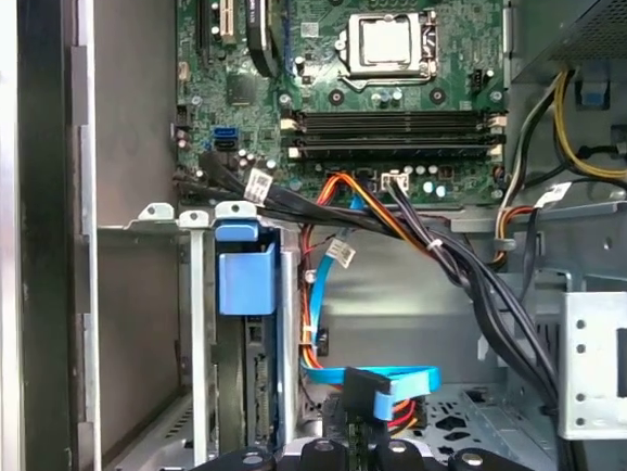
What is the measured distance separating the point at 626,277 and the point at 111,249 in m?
0.254

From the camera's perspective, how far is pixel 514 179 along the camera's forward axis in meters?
0.308

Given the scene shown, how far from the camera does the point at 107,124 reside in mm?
233

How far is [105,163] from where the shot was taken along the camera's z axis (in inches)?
9.01

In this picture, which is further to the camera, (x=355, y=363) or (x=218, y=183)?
(x=355, y=363)

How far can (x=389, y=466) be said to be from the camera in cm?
9.8

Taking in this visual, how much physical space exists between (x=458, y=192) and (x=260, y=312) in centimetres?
19.9

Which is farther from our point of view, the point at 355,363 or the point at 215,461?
the point at 355,363

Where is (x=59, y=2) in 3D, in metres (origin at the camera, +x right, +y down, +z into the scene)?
(-0.099, -0.091, 0.172)

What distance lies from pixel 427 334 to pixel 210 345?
0.202m

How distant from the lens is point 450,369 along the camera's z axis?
0.334 metres

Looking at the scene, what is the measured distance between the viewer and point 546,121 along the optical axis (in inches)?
12.56

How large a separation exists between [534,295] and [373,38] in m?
0.214

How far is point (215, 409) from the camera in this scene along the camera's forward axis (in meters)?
0.192

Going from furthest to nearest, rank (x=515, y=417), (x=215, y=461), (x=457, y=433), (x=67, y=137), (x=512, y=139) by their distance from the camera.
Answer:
1. (x=512, y=139)
2. (x=515, y=417)
3. (x=457, y=433)
4. (x=67, y=137)
5. (x=215, y=461)

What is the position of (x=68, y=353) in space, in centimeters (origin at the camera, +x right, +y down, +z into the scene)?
(-9.7, 4.7, 17.0)

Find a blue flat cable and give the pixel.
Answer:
(394, 396)

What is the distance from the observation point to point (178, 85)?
331 mm
